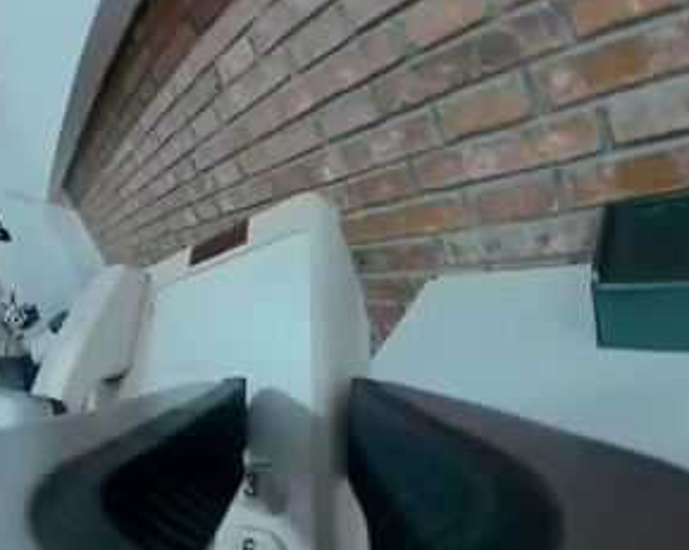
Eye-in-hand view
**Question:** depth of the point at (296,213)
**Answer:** Roughly 13.1 centimeters

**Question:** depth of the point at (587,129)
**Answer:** Roughly 34.3 centimeters

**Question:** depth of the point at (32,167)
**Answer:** Roughly 163.0 centimeters

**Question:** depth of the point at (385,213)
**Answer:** Roughly 56.7 centimeters

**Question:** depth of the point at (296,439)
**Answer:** Roughly 11.4 centimeters

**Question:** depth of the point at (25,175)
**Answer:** Roughly 175.5 centimeters

